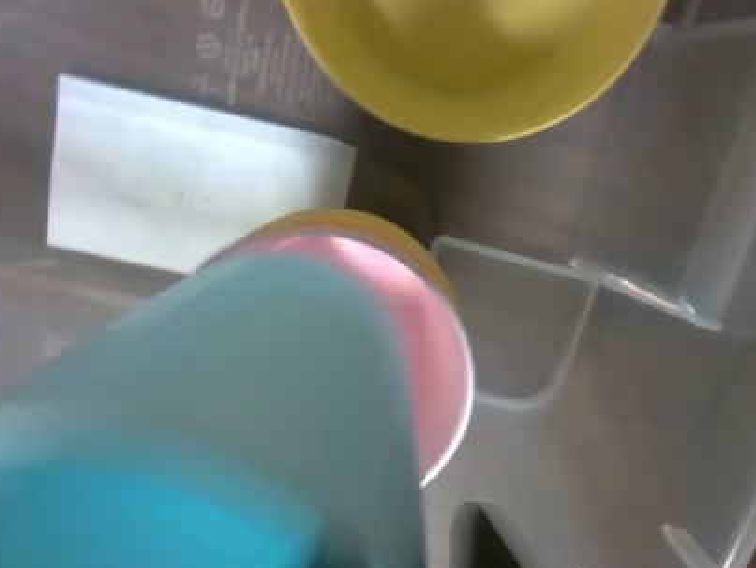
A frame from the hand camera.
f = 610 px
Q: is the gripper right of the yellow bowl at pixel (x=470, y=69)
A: No.
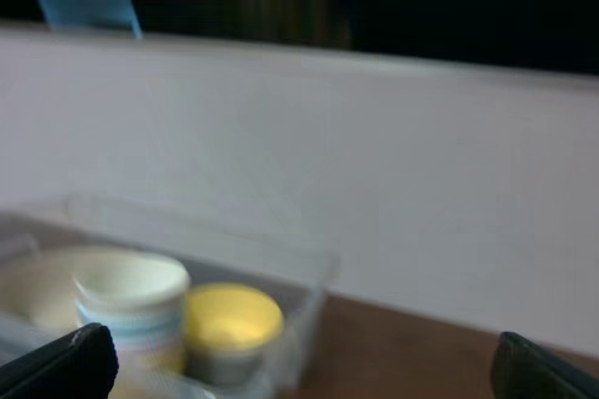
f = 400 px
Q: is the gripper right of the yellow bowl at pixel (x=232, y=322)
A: Yes.
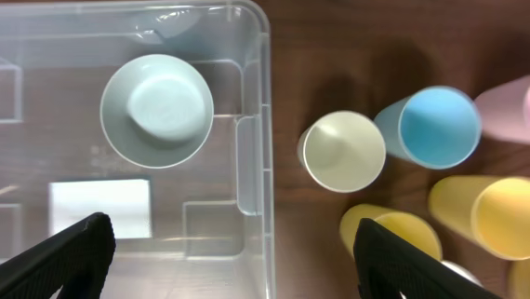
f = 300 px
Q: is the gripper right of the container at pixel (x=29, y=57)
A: Yes.
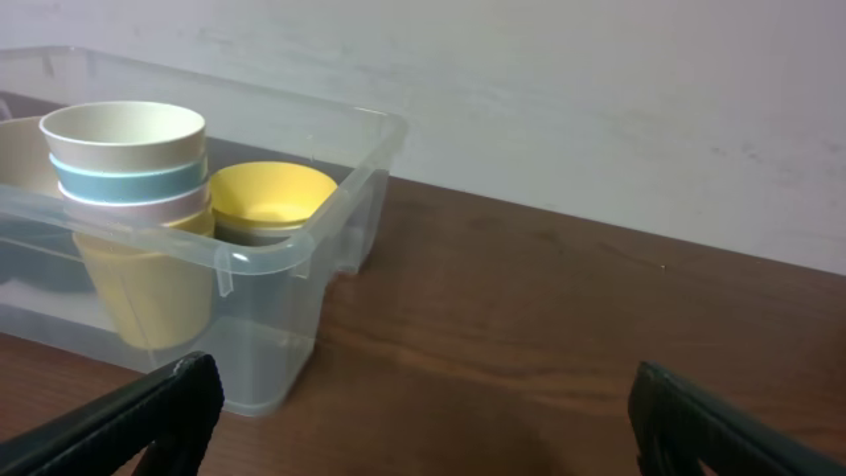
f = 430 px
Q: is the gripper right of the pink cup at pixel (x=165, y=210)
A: Yes.
